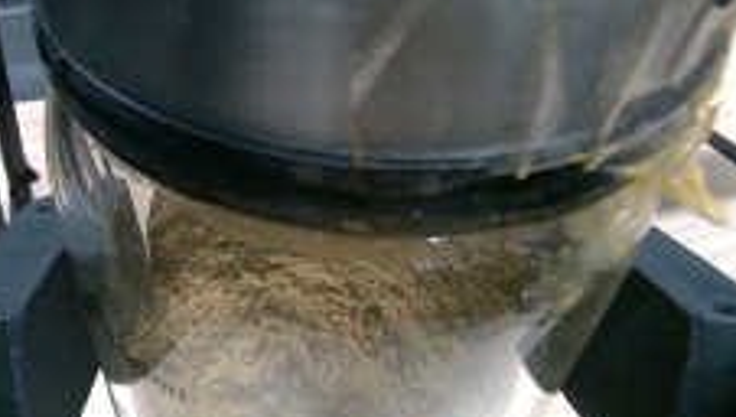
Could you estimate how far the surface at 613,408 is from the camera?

roughly 9.0 cm

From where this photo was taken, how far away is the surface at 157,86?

roughly 4.9 cm

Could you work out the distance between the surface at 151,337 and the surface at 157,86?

roughly 2.8 cm

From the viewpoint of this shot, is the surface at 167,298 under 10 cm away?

yes

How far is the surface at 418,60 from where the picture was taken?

roughly 4.6 cm

